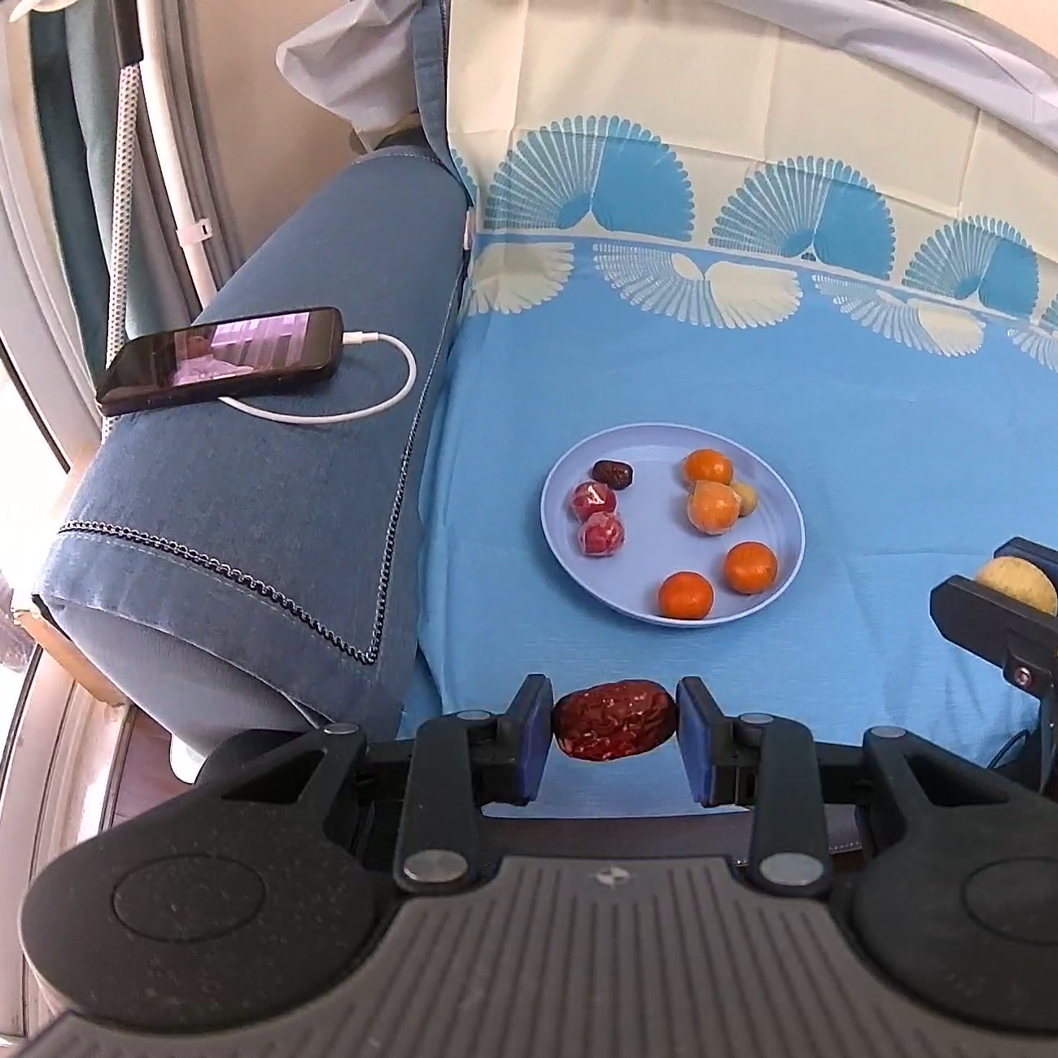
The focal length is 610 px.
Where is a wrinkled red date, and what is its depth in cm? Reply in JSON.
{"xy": [614, 721], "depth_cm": 13.1}
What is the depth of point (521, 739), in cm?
10.3
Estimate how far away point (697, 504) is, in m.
0.451
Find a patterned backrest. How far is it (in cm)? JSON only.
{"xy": [797, 163], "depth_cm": 65.6}
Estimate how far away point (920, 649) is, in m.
0.415
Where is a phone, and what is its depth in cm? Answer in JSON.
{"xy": [220, 359], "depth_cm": 29.5}
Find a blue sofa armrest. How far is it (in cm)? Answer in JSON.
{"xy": [252, 505], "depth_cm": 26.7}
